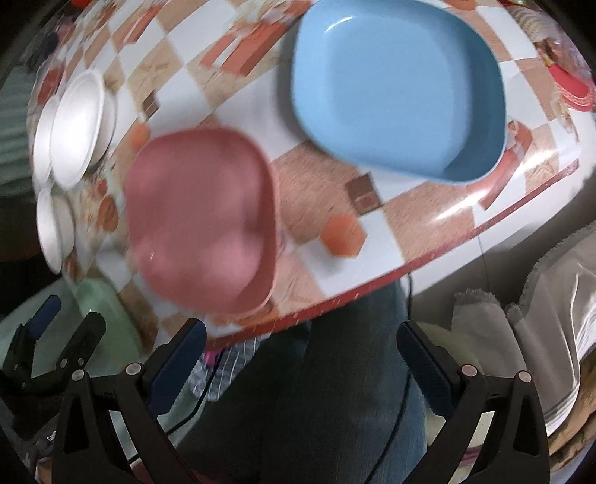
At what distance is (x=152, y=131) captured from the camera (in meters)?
0.158

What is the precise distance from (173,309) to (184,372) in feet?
0.533

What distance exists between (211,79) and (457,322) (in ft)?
2.652

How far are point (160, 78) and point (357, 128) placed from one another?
187 mm

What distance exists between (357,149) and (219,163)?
0.101m

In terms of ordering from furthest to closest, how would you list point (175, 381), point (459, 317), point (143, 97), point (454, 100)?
point (459, 317) > point (143, 97) > point (454, 100) > point (175, 381)

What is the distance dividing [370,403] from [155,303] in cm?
25.4

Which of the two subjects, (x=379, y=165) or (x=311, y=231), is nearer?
(x=379, y=165)

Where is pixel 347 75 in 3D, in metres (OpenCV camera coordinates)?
(0.034, -0.127, 0.125)

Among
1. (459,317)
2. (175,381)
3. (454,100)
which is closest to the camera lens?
(175,381)

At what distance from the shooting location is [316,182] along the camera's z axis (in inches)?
6.16

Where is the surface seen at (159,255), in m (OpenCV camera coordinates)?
(-0.136, 0.002, 0.195)

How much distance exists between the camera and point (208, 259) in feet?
0.615

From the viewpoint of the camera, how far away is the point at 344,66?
122 millimetres

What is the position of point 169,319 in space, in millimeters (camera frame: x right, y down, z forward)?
(-146, 74, 222)

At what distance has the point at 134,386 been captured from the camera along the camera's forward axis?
0.050 m

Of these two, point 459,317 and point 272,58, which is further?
point 459,317

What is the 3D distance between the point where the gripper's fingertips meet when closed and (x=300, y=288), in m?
0.056

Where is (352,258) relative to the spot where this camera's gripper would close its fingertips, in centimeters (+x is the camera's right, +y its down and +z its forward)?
(3.9, -3.3, 4.2)

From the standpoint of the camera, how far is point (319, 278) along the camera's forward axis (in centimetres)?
18.0

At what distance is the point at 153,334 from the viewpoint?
0.783ft

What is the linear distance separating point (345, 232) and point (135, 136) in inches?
8.52

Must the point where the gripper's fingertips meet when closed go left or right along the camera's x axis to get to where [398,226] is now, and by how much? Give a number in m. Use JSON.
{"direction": "right", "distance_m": 0.071}

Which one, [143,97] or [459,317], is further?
[459,317]

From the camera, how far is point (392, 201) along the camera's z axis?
15.2 centimetres

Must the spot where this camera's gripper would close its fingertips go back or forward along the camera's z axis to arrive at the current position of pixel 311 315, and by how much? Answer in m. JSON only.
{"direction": "forward", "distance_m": 0.065}

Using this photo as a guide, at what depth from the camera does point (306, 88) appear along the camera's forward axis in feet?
0.412
